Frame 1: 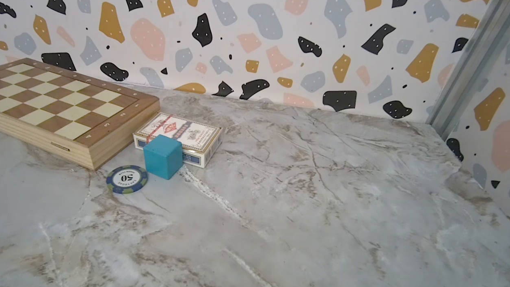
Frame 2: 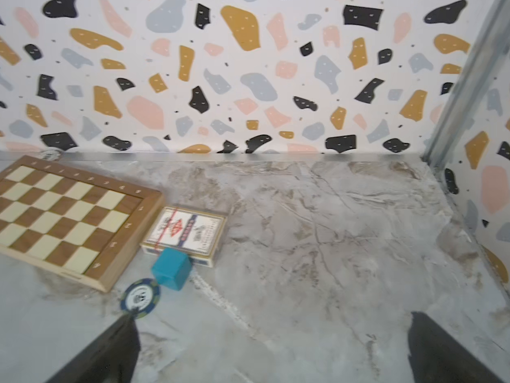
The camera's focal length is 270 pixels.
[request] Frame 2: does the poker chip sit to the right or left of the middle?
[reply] left
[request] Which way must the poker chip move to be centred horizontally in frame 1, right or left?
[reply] right
